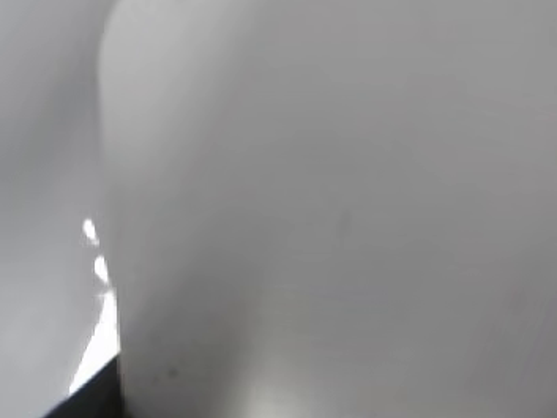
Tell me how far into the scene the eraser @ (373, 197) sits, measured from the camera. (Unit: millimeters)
90 mm
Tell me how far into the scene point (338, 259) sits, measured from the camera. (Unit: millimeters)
93 mm
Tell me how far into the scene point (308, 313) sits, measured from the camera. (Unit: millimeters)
95 mm
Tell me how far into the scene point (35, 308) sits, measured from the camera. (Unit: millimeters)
159 mm
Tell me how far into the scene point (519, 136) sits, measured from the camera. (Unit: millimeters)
86 mm
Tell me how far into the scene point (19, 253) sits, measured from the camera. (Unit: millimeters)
154 mm
